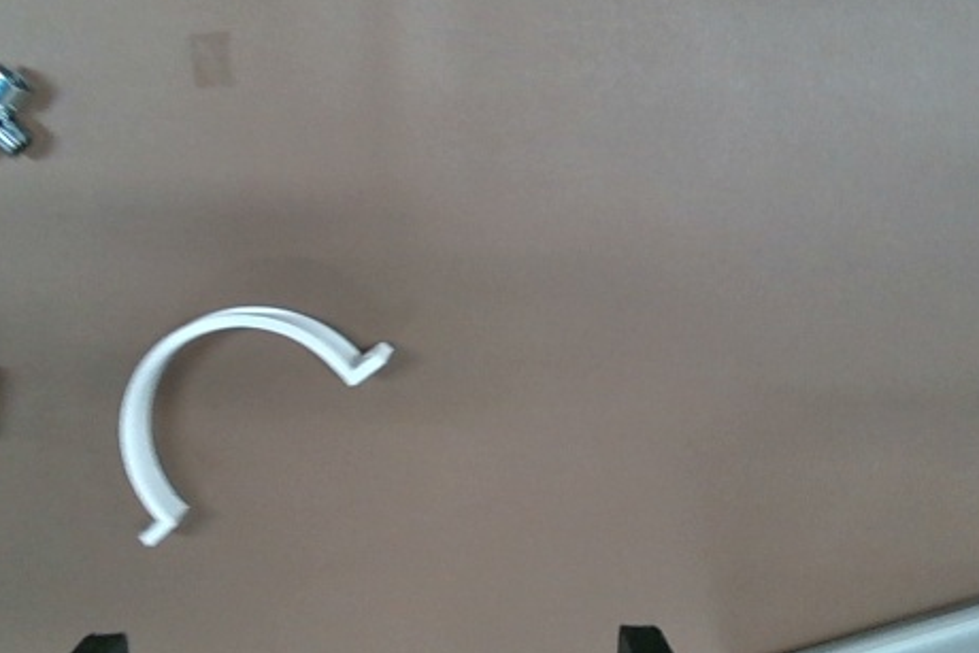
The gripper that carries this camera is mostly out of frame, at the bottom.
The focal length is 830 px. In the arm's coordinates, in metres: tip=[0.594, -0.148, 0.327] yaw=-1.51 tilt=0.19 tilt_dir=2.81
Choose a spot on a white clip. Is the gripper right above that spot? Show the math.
White clip: at (169, 356)
Spot straight below the gripper: (453, 291)
Error right in the picture ≈ -0.173 m
Error up in the picture ≈ -0.039 m
Picture right, in the arm's axes = (cos(yaw), sin(yaw)) = (cos(-1.51), sin(-1.51)) = (0.061, -0.998)
Picture up, in the arm's axes = (-sin(yaw), cos(yaw)) = (0.998, 0.061)
Move = error right · picture right + error up · picture up = -0.173 · (0.061, -0.998) + (-0.039) · (0.998, 0.061) = (-0.049, 0.170) m
New position = tip + move = (0.594, -0.148) + (-0.049, 0.170) = (0.545, 0.022) m
Distance to move = √((-0.049)² + 0.170²) = 0.177 m
Lined up (within 0.02 m)? 0.177 ≥ 0.02, so no
